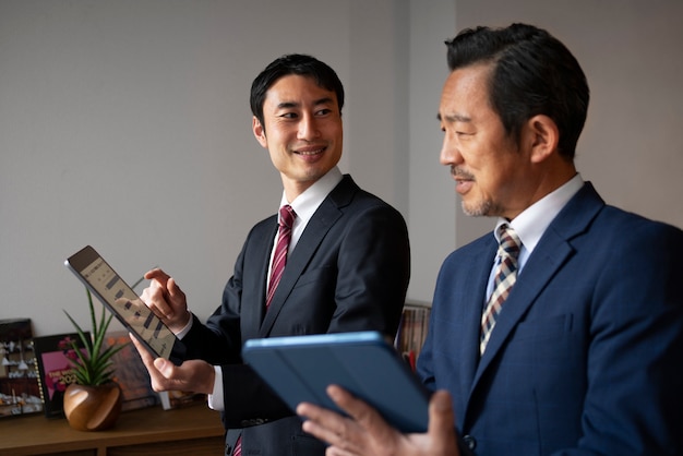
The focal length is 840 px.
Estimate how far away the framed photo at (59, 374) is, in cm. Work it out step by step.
Endpoints: (49, 335), (62, 415)
Actual size: about 28.8 cm
Size in pixels = sqrt((62 - 49)^2 + (415 - 335)^2) = 81 px
Distance = focal length * actual size / size in pixels = 840 * 28.8 / 81 = 298.7 cm
